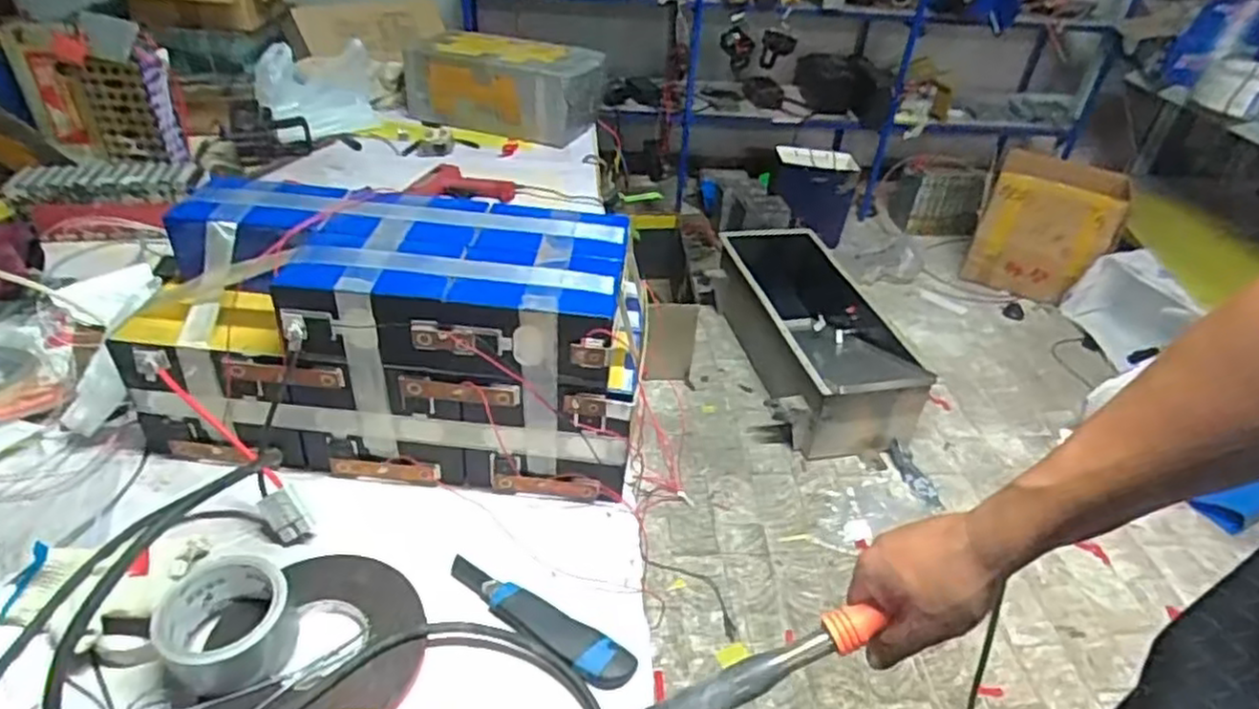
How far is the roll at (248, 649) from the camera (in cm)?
58.1
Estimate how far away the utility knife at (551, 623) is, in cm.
64.0
